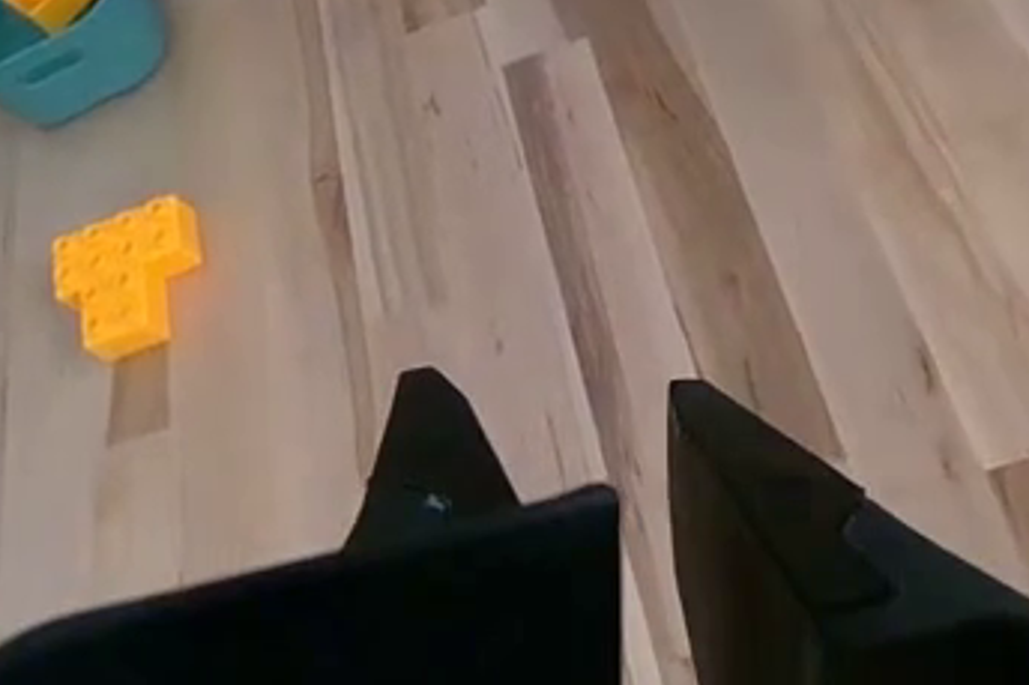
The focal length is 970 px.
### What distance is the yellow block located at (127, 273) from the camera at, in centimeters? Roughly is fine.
approximately 44 cm

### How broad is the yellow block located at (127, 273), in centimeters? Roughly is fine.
approximately 6 cm

